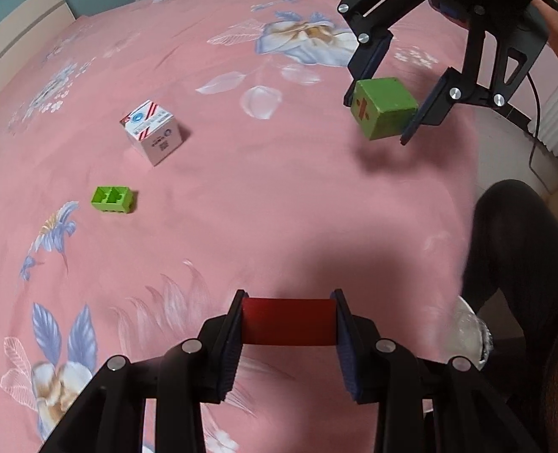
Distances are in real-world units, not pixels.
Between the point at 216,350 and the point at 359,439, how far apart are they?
151 millimetres

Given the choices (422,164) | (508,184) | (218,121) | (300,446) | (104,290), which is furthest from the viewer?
(508,184)

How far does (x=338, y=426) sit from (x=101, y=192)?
0.30 metres

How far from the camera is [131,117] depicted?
8.92 inches

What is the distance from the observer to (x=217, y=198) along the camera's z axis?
0.22 meters

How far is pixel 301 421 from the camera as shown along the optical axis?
141 millimetres

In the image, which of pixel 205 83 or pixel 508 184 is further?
pixel 508 184

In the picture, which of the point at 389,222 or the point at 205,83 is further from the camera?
the point at 205,83

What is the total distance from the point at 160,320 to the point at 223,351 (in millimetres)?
130

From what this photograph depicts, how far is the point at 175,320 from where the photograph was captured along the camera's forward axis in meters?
0.18

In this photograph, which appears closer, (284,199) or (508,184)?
(284,199)

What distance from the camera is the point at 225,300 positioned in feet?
0.60

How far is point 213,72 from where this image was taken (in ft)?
0.99

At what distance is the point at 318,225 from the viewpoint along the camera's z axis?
0.20m

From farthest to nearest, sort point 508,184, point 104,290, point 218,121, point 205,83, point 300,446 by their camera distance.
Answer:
point 508,184
point 205,83
point 218,121
point 104,290
point 300,446

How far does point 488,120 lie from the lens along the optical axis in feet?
3.22

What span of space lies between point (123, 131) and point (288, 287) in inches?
11.10

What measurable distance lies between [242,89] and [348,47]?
0.19m

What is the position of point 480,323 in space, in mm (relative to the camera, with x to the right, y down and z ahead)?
(380, 181, 353)

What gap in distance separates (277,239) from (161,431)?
16.4 cm

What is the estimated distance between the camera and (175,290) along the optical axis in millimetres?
189

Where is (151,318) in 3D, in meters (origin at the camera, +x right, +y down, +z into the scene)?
(-0.102, 0.072, 0.179)

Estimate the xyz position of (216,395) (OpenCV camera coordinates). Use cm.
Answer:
(-1.9, 5.0, 6.4)
